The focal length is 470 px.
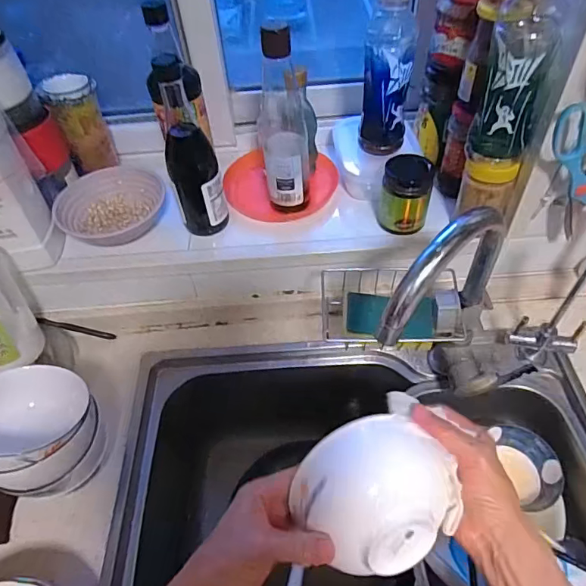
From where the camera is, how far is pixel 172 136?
1.968ft

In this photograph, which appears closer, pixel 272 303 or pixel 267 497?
pixel 267 497

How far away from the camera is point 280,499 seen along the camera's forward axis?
1.231 feet

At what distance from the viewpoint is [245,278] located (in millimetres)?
719

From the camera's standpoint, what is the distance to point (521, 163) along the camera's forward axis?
59.4 cm

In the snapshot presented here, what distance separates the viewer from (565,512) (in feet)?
1.946

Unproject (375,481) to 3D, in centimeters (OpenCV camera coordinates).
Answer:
(6.2, 14.1, 35.1)

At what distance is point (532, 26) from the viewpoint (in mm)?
490

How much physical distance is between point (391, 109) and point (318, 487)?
0.520m

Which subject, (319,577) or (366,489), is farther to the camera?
(319,577)

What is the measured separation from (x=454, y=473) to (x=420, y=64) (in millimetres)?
577

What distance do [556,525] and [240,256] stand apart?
560 millimetres

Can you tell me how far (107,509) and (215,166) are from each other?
0.456 metres

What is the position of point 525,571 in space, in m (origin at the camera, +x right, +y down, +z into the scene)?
(0.162, 0.195, 0.327)

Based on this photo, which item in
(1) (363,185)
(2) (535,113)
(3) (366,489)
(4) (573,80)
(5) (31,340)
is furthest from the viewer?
(1) (363,185)

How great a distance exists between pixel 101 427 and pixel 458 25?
660mm

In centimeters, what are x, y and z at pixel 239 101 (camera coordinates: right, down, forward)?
(-9.4, -33.7, 82.4)

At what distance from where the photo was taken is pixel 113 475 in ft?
1.963

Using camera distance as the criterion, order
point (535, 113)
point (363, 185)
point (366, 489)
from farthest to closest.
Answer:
point (363, 185)
point (535, 113)
point (366, 489)

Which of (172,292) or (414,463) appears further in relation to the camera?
(172,292)

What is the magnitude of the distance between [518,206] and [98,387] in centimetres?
63.6

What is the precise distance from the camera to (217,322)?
75.0 cm

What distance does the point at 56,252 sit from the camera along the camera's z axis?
658 mm
